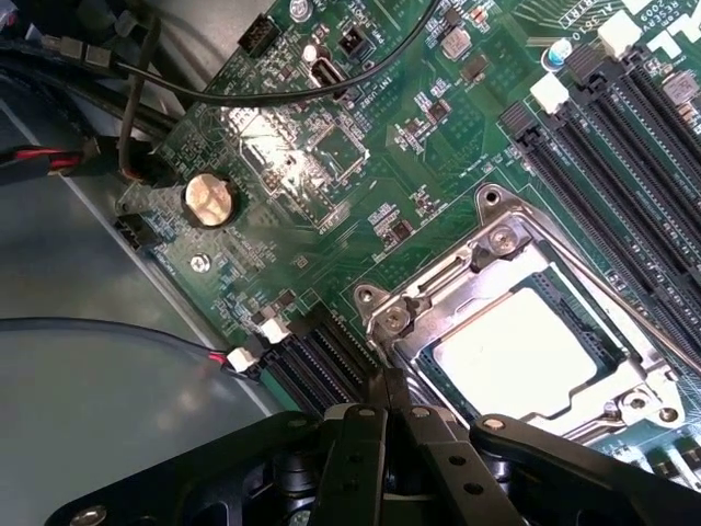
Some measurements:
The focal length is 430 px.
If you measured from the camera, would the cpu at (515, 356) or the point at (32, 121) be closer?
the cpu at (515, 356)
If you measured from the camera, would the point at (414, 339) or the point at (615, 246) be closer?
the point at (615, 246)
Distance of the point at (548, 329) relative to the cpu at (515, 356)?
approximately 14 mm
